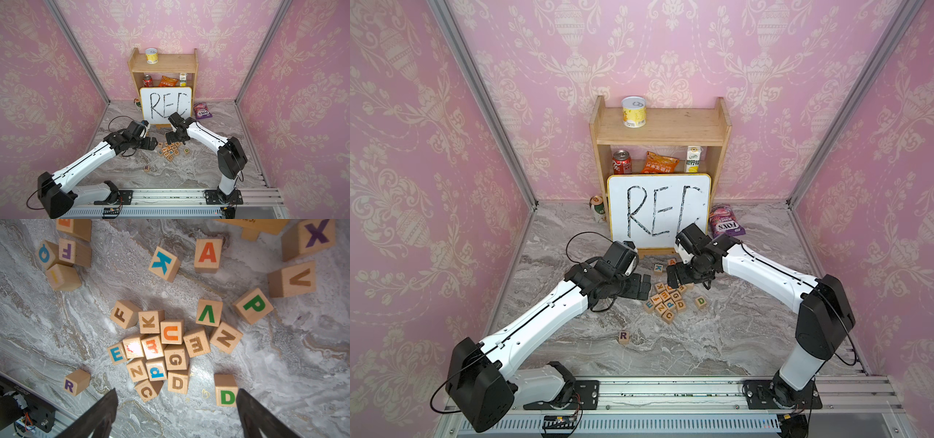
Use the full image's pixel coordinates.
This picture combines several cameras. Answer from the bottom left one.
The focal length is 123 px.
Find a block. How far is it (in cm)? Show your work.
Location: (207, 255)
Endpoints: (195, 254), (220, 256)
Span in pixels = √((220 − 195)² + (256 − 254)²) = 25 px
Physical span ≈ 2.9 cm
Depth = focal length × physical span ÷ span in pixels = 123 × 2.9 ÷ 25 = 14.3 cm
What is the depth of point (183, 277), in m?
0.181
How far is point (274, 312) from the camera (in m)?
0.165
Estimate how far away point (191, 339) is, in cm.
16.3
